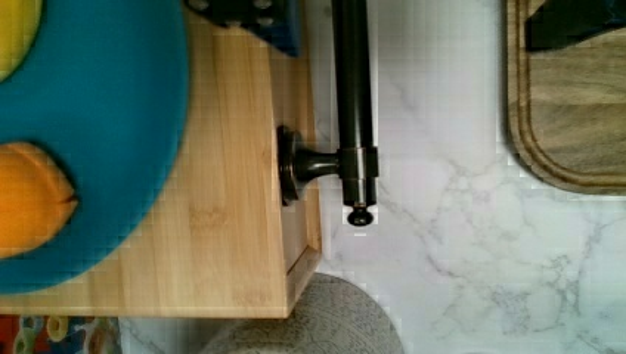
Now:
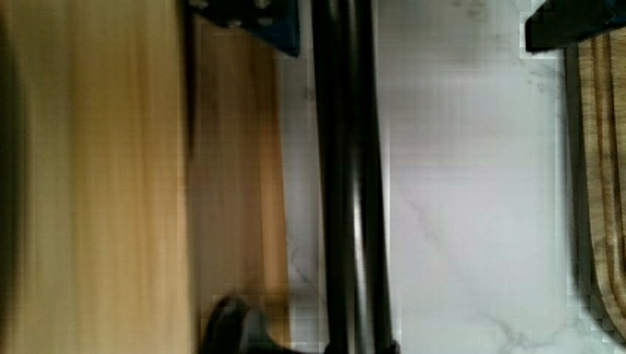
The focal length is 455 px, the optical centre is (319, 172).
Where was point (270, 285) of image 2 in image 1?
[304, 136]
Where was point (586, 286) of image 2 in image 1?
[508, 136]
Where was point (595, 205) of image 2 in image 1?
[512, 80]
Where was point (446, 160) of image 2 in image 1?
[420, 55]
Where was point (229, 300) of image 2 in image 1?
[284, 127]
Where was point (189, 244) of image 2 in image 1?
[270, 78]
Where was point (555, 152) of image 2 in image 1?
[492, 48]
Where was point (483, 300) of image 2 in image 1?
[441, 147]
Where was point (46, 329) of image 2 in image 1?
[204, 120]
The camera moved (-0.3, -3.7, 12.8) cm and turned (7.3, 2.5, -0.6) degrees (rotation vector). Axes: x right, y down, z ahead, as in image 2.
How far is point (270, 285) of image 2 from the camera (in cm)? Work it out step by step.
In image 1: (304, 136)
Lens distortion: small
Without the rotation = (304, 136) rotated by (-7.3, -2.5, 0.6) degrees = (284, 194)
Disparity in y = 194 - 285 = -91 px
Pixels from centre = 194 - 172 = 22 px
Depth = (focal length · move down - pixels from centre · move ahead) / disparity = (455 · (-3.7) - 22 · 12.8) / (-91) = (-1683.5 - 281.6) / (-91) = -1965.1 / (-91) = 21.6 cm
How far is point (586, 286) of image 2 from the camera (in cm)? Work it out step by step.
In image 1: (508, 136)
Lens distortion: small
Without the rotation = (508, 136) rotated by (-7.3, -2.5, 0.6) degrees = (485, 196)
Disparity in x = 485 - 586 = -101 px
Pixels from centre = 485 - 319 = 166 px
Depth = (focal length · move right - pixels from centre · move ahead) / disparity = (455 · (-0.3) - 166 · 12.8) / (-101) = (-136.5 - 2124.8) / (-101) = -2261.3 / (-101) = 22.4 cm
